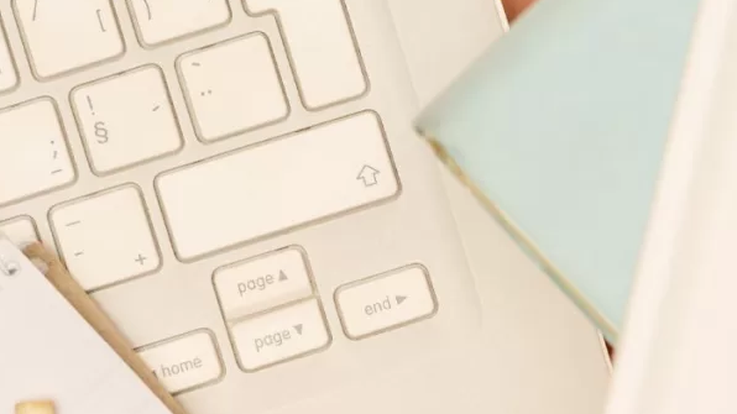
From the image, estimate how long the keyboard key @ column 277, row 185 really is.
A: 6cm
B: 2cm
C: 4cm

C

How far away does the keyboard key @ column 277, row 185 sit from the point where this was shot?
A: 7cm
B: 58cm
C: 14cm
D: 28cm

D

